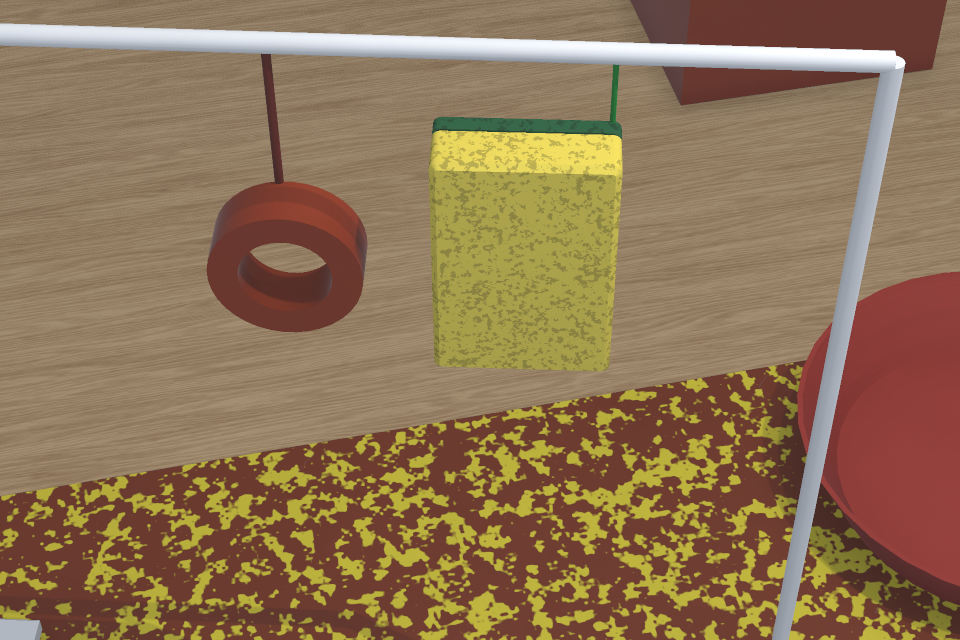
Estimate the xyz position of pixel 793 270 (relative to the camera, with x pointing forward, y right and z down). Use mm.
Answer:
(2365, 405, -64)

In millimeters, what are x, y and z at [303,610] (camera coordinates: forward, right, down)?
(957, -92, 152)

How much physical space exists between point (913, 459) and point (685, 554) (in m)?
0.146

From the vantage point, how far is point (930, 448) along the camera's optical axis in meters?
1.028

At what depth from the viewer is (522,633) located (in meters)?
0.947

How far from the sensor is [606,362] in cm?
63.2

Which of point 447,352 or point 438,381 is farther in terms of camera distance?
point 438,381

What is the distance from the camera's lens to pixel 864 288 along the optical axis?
2341 mm

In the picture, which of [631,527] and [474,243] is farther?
[631,527]

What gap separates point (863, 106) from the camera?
2601 mm

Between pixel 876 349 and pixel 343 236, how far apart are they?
533 millimetres

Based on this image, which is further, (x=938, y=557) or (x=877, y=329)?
(x=877, y=329)

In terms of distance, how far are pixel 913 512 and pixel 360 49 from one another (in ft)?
1.778

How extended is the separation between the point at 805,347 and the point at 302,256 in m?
0.656

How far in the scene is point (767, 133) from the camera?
256.0 centimetres

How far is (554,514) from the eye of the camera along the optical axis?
1.002 metres

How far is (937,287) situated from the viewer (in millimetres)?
1068
